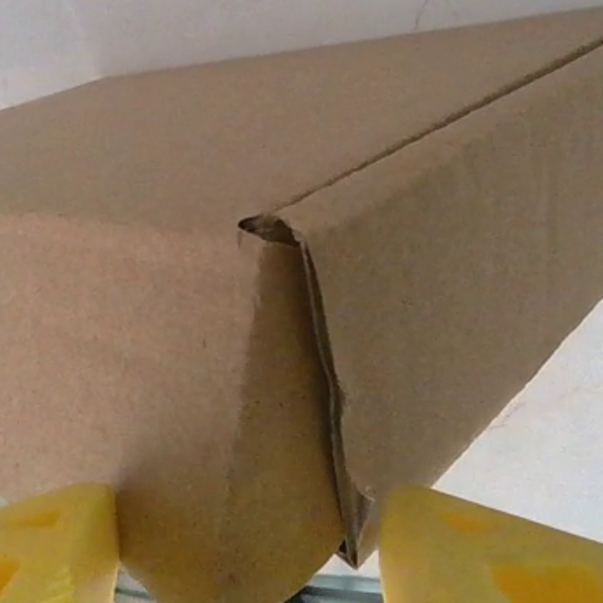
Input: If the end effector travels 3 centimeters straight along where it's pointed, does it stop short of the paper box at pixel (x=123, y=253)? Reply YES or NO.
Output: NO
